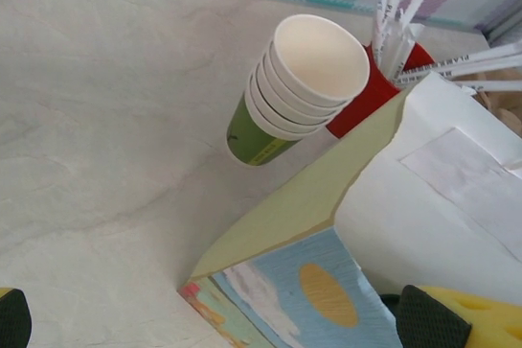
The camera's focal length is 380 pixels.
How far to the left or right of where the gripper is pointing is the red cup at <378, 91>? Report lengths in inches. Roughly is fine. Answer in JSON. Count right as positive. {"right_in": 8}
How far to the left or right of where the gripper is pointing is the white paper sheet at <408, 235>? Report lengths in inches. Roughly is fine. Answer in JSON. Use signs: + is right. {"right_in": 6}
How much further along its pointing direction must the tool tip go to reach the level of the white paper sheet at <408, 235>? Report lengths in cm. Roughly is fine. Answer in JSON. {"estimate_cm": 15}
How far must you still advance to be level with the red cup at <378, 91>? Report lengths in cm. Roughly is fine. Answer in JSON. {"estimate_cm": 37}
